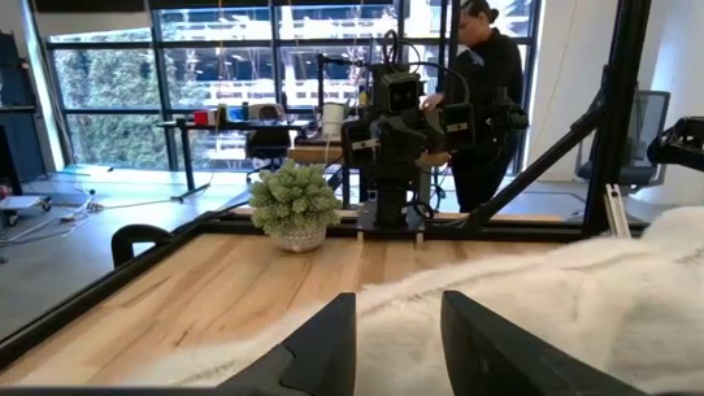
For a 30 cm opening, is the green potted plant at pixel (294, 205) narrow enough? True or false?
True.

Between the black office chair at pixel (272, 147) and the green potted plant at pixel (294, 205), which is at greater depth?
The black office chair.

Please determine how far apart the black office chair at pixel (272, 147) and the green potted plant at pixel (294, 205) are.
300.7 cm.

